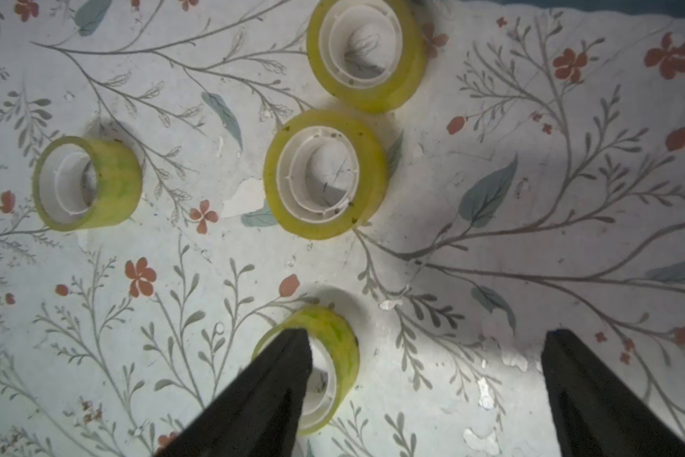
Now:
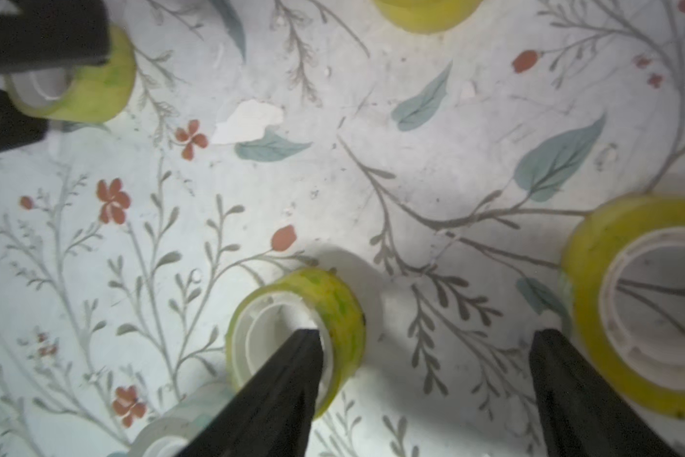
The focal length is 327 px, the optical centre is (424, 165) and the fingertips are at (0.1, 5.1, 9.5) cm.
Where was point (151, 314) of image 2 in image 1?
[183, 367]
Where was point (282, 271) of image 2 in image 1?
[290, 312]
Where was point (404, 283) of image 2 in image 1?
[388, 306]
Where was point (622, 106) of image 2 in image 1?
[528, 150]
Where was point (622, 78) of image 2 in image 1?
[524, 130]
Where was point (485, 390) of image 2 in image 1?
[459, 378]
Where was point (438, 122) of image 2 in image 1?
[398, 177]
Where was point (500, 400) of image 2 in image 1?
[471, 384]
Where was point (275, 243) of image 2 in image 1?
[283, 290]
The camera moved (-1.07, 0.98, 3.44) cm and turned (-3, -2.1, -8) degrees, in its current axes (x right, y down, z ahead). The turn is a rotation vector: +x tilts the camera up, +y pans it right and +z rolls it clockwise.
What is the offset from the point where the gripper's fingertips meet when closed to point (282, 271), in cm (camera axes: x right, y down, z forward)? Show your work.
Same point in image 1: (290, 312)
Lens distortion: small
Without the rotation = (290, 312) rotated by (3, 2.1, 8) degrees = (289, 272)
Parallax in x = 289 − 282 = 7 px, too small to triangulate
Depth ≈ 12.1 cm
Right of the camera ≈ -5.3 cm
Down from the camera ≈ 3.7 cm
Offset = (right, down, depth) − fingertips = (-5.3, 3.7, 12.1) − (0.1, 5.1, 9.5) = (-5.4, -1.4, 2.6) cm
If I closed now, would that point be between the fingertips? no
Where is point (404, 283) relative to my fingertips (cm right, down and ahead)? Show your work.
Same point in image 1: (388, 306)
Lens distortion: small, but non-square pixels can throw off triangulation
Depth ≈ 11.0 cm
Right of the camera ≈ -0.7 cm
Down from the camera ≈ 3.7 cm
Offset = (right, down, depth) − fingertips = (-0.7, 3.7, 11.0) − (0.1, 5.1, 9.5) = (-0.8, -1.4, 1.5) cm
If I closed now, would that point be between the fingertips? no
